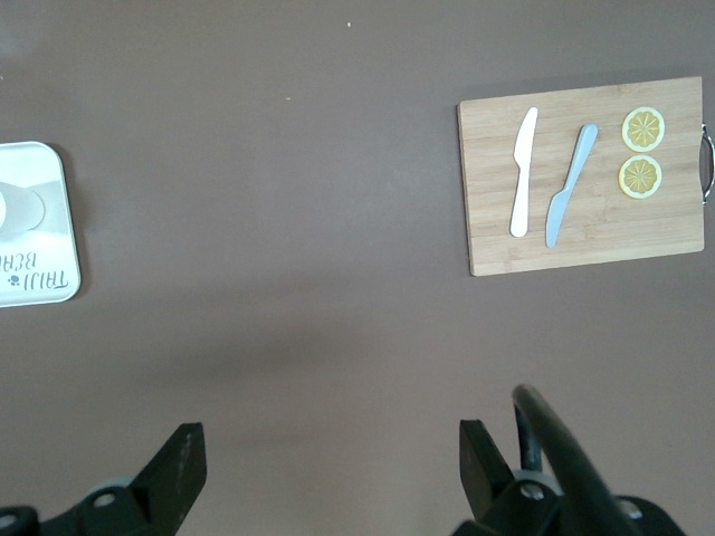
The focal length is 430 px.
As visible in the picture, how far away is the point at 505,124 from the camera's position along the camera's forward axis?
1.901 ft

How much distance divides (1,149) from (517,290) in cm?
73.9

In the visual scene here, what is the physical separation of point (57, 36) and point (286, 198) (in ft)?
1.21

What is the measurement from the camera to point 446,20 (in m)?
0.58

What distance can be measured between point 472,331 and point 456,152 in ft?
0.83

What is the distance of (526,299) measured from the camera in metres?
0.62

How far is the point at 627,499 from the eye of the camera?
0.326 ft

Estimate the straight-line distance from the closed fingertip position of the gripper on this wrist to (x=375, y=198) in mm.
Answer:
467

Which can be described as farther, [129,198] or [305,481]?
[305,481]

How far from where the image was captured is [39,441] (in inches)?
24.97

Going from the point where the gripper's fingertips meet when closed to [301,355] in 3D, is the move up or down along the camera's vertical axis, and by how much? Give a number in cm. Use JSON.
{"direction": "down", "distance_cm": 6.4}

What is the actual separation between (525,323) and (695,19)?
1.536ft

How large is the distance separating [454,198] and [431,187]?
35mm

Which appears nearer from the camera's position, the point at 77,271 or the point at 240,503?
the point at 77,271

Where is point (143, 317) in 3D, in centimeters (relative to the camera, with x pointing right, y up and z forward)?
(-31.0, -6.9, 61.6)

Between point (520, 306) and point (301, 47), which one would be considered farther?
point (520, 306)

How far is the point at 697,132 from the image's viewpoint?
1.930ft

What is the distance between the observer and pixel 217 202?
0.60 metres

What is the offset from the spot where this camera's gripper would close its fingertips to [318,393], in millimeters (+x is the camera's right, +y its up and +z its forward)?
(-49, -121, 467)

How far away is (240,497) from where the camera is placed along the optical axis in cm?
64.7

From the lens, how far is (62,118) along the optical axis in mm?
584

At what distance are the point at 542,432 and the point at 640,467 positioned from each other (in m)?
0.71

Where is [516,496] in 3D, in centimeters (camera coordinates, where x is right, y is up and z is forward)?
(3.7, -5.4, 10.1)

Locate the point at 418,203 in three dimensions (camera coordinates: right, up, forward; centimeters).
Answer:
(8.1, 9.2, 60.3)

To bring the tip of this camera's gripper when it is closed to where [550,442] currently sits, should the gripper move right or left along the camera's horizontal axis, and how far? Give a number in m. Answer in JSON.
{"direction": "right", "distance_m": 0.057}
